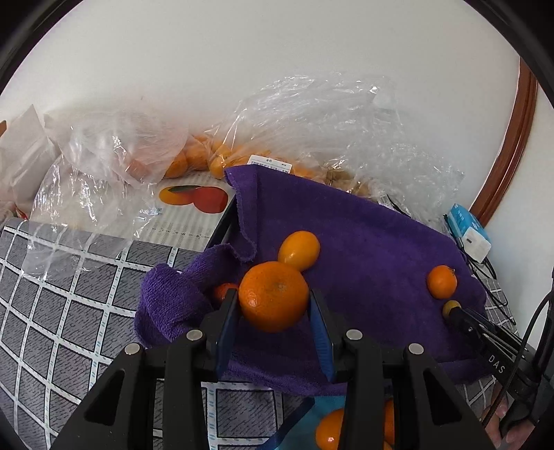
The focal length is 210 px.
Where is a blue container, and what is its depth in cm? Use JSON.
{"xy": [298, 422], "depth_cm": 9.7}
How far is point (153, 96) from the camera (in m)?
0.258
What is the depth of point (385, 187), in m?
0.276
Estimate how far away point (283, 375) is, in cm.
9.9
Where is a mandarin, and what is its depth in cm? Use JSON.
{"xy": [274, 296], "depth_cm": 10.1}
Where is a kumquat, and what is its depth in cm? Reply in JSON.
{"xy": [298, 249], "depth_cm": 16.8}
